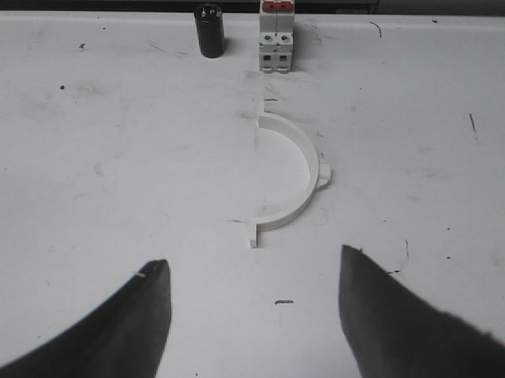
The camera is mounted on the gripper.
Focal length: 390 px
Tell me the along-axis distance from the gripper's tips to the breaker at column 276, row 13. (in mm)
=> ~329 millimetres
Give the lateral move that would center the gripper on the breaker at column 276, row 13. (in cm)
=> 2.1 centimetres right
